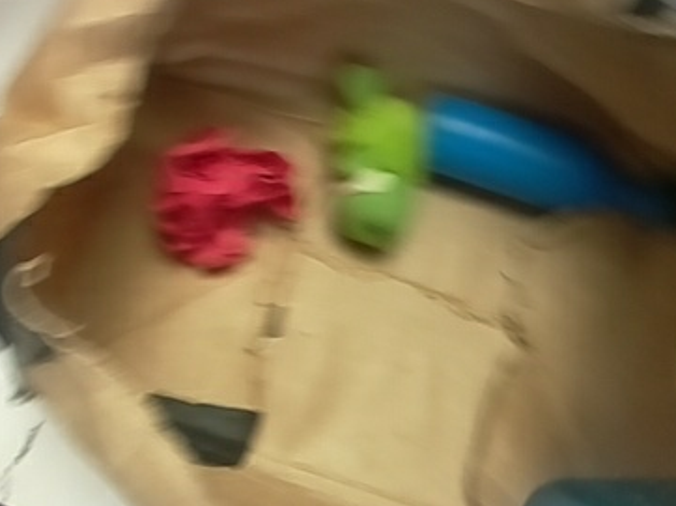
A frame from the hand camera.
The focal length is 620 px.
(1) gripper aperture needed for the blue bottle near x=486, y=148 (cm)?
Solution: About 3.3cm.
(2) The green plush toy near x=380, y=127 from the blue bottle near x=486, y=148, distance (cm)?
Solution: About 5.0cm.
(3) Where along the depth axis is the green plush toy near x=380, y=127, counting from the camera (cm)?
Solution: About 24.6cm.
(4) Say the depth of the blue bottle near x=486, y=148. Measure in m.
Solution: About 0.259m.
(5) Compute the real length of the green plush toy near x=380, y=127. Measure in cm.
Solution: About 7.6cm.
